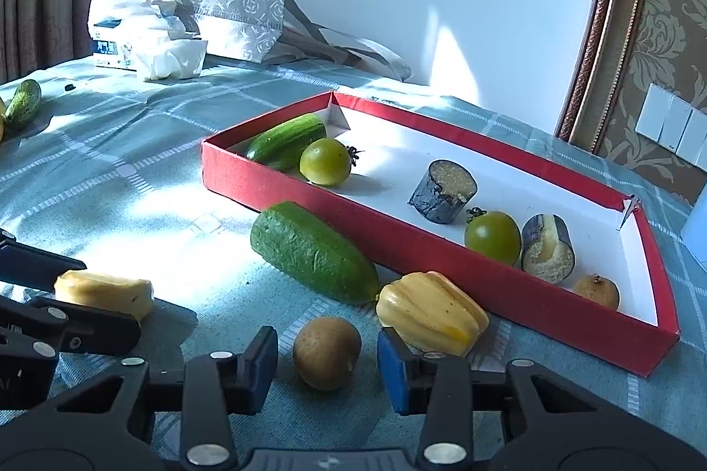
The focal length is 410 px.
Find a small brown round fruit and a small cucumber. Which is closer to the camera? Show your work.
Small brown round fruit: at (326, 348), depth ≈ 15.1 cm
Small cucumber: at (296, 241), depth ≈ 19.2 cm
Compare the depths: 15.1 < 19.2
Answer: small brown round fruit
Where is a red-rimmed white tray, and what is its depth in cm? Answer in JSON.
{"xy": [368, 210], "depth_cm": 20.8}
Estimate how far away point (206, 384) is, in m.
0.08
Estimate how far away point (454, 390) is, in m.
0.08
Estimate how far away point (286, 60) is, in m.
0.58
